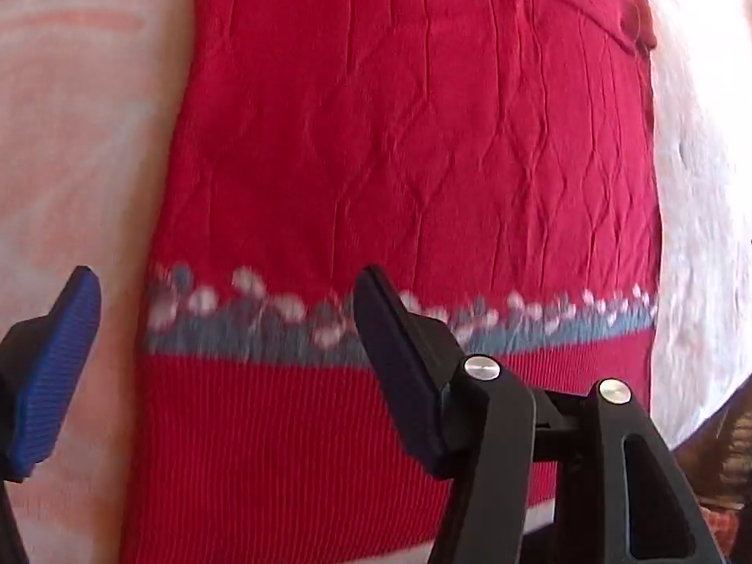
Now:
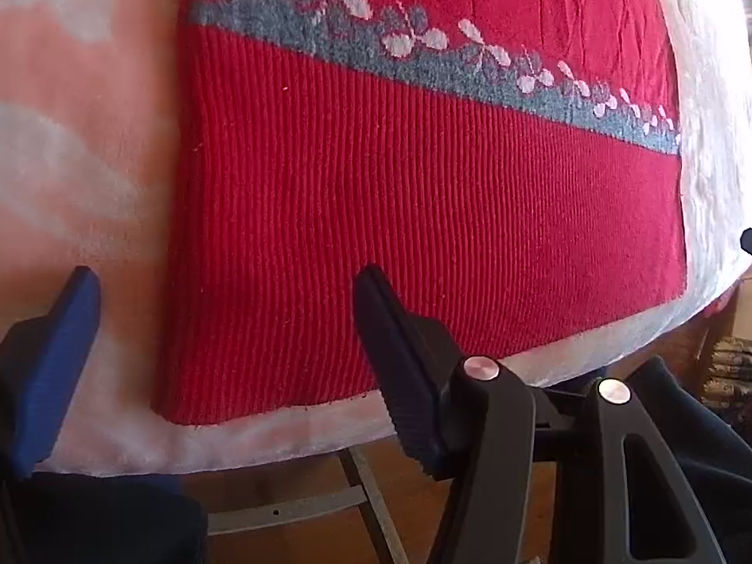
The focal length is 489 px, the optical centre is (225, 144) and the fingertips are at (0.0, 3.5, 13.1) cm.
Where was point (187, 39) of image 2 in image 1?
[141, 360]
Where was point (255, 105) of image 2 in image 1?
[193, 406]
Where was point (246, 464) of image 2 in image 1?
out of view
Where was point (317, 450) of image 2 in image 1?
out of view
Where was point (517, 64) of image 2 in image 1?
[456, 318]
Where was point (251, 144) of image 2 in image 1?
[188, 431]
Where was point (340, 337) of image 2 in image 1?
[259, 541]
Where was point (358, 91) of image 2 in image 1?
[284, 382]
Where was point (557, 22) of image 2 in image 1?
[514, 256]
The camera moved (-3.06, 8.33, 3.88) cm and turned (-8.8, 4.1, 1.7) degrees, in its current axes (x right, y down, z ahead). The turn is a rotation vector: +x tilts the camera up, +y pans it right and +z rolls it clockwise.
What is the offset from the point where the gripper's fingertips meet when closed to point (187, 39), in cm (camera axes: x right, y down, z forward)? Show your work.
Match in image 1: (141, 360)
Lens distortion: too large to triangulate
Estimated depth: about 13.6 cm
Right of the camera = (x - centre x) * depth / focal length = (187 - 225) * 13.6 / 489 = -1.1 cm
Down from the camera = (y - centre y) * depth / focal length = (39 - 144) * 13.6 / 489 = -2.9 cm
Offset = (right, down, depth) - fingertips = (-1.1, -2.9, 13.6) - (0.0, 3.5, 13.1) = (-1.1, -6.4, 0.5) cm
Between the fingers? no
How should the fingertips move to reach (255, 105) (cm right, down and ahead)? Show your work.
Match in image 1: (193, 406)
Lens distortion: too large to triangulate
Estimated depth: about 13.9 cm
Right of the camera = (x - centre x) * depth / focal length = (255 - 225) * 13.9 / 489 = 0.9 cm
Down from the camera = (y - centre y) * depth / focal length = (105 - 144) * 13.9 / 489 = -1.1 cm
Offset = (right, down, depth) - fingertips = (0.9, -1.1, 13.9) - (0.0, 3.5, 13.1) = (0.9, -4.6, 0.8) cm
Between the fingers? no
